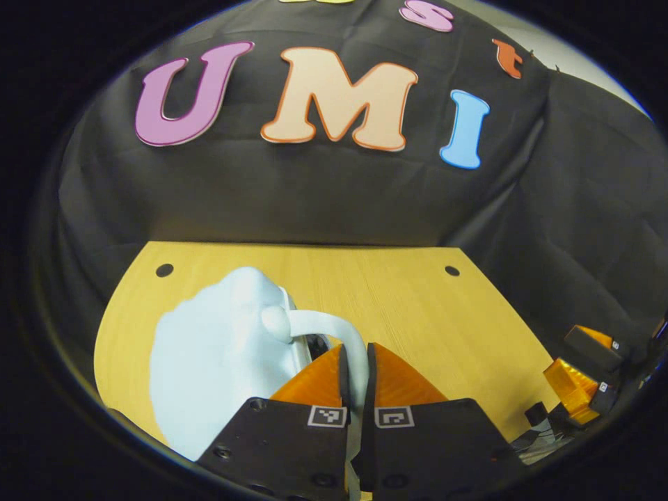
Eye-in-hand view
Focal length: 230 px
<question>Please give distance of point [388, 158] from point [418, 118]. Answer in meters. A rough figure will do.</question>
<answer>0.15 meters</answer>
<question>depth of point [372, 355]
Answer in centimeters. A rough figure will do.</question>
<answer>12 centimeters</answer>
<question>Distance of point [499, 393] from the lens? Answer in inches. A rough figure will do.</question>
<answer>11 inches</answer>
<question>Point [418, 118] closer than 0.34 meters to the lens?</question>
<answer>No</answer>
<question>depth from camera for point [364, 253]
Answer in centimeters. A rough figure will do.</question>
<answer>66 centimeters</answer>
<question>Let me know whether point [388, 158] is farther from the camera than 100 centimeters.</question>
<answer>No</answer>
